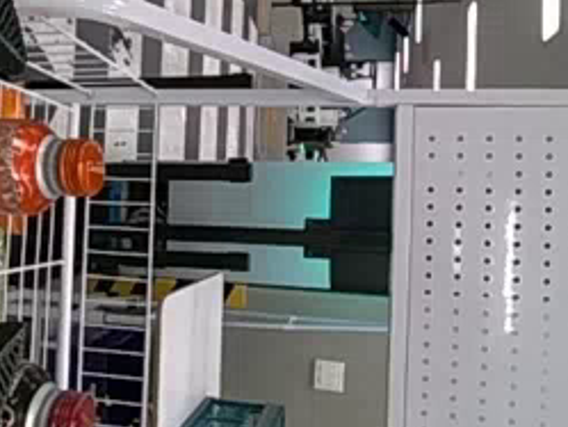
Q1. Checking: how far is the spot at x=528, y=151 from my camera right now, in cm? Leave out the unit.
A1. 48

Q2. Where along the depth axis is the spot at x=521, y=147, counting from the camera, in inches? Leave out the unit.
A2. 19

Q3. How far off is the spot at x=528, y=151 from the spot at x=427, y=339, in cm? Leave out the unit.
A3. 20

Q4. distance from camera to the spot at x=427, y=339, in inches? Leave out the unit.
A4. 19

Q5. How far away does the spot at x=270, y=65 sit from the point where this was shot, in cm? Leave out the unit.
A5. 38

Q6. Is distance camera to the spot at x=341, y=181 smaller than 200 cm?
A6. Yes.

